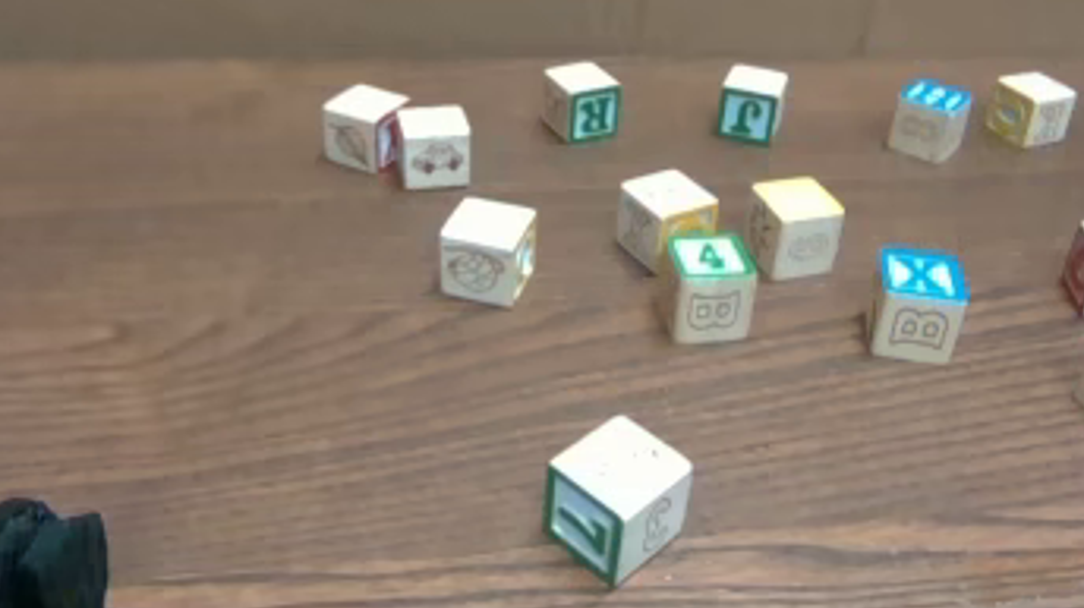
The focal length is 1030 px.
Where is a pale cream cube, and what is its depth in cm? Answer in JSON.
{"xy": [493, 228], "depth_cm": 39.9}
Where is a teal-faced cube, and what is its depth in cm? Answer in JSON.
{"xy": [619, 477], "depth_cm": 29.0}
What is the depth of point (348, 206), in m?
0.46
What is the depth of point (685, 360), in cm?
38.3
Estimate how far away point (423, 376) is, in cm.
36.6
